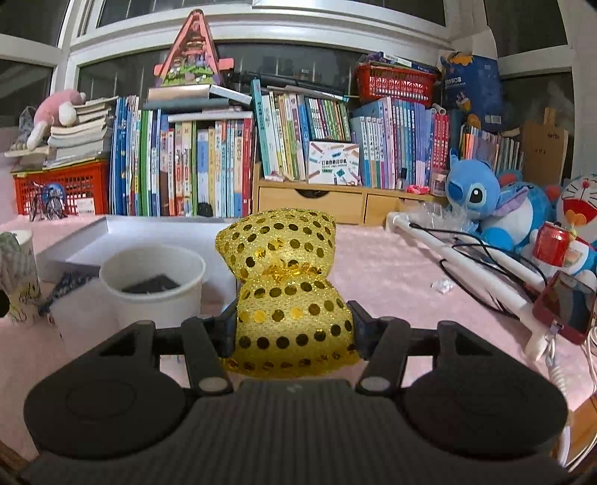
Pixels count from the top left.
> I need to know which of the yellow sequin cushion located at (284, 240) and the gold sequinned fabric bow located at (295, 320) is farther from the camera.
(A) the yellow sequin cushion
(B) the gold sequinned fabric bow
A
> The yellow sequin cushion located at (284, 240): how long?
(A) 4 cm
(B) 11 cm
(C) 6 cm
C
